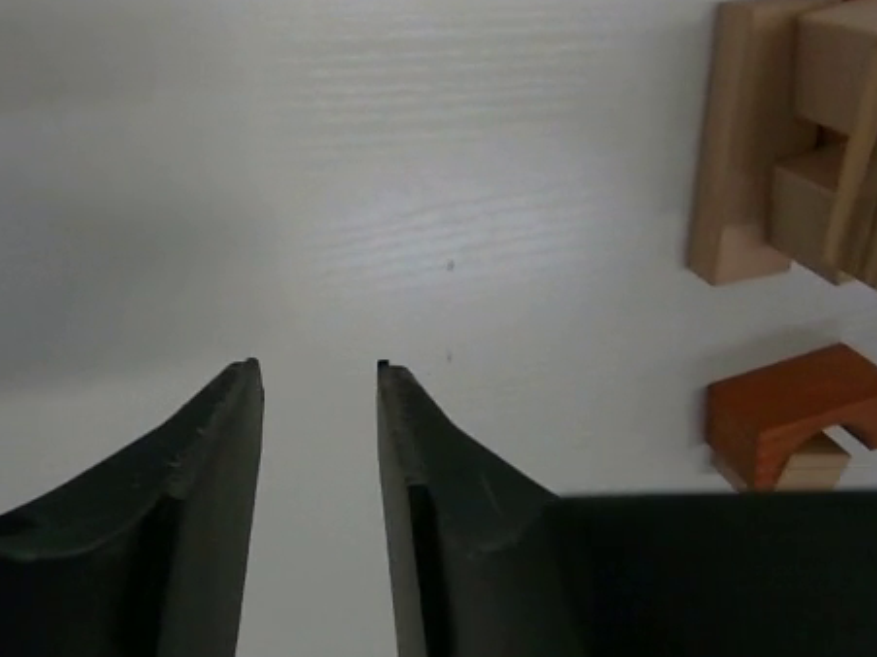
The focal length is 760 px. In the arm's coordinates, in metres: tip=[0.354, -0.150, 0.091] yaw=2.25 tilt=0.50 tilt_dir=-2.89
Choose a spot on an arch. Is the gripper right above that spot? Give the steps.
Arch: at (802, 411)
Where the gripper would land: (262, 233)
Offset right in the picture ≈ 0.187 m
Offset up in the picture ≈ -0.076 m
Picture right, in the arm's axes = (cos(yaw), sin(yaw)) = (cos(2.25), sin(2.25)) = (-0.628, 0.778)
Picture up, in the arm's axes = (-sin(yaw), cos(yaw)) = (-0.778, -0.628)
Move = offset right × picture right + offset up × picture up = 0.187 × (-0.628, 0.778) + (-0.076) × (-0.778, -0.628) = (-0.058, 0.193) m
Target = tip + move = (0.354, -0.150) + (-0.058, 0.193) = (0.296, 0.043) m
Length of the move = √((-0.058)² + 0.193²) = 0.202 m
Lined up (within 0.02 m)? 0.202 ≥ 0.02, so no
